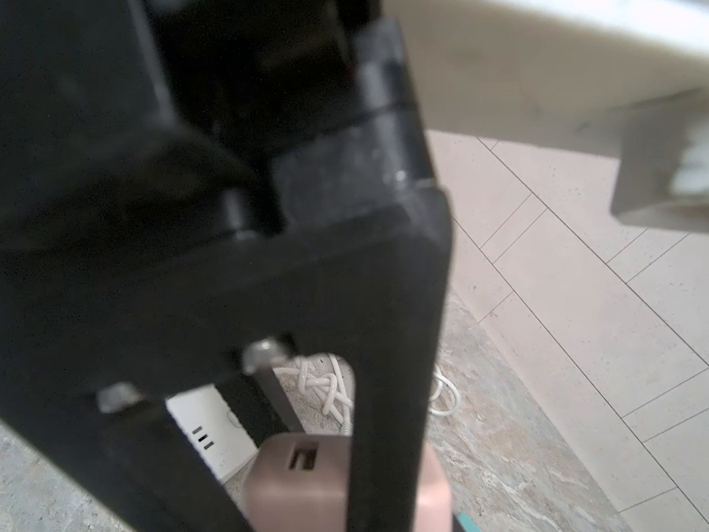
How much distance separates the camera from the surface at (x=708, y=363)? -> 509 millimetres
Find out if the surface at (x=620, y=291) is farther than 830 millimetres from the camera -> No
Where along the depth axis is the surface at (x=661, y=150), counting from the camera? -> 70 millimetres
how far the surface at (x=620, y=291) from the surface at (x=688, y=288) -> 73 millimetres
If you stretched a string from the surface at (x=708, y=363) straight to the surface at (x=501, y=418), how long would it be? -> 264 millimetres
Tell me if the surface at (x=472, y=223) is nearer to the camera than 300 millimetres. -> No
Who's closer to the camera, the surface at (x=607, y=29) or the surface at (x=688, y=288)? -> The surface at (x=607, y=29)
